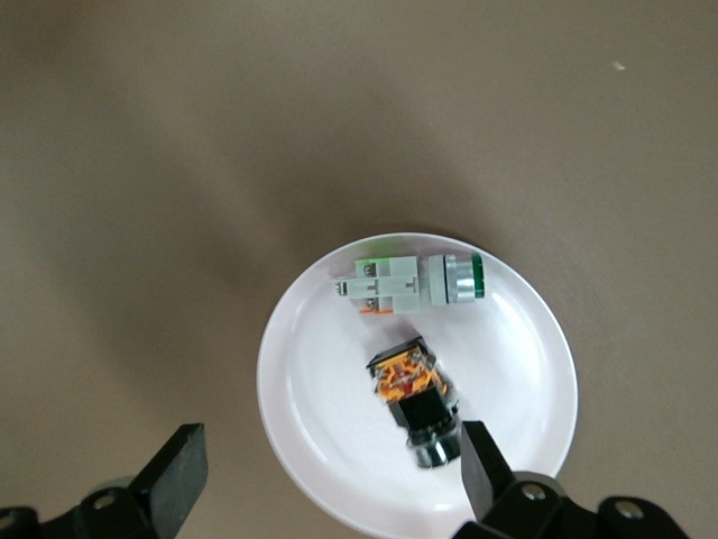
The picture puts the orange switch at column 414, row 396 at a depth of 24.1 centimeters.
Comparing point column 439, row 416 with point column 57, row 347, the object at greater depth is point column 57, row 347.
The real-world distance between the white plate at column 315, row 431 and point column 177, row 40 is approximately 27.0 centimeters.
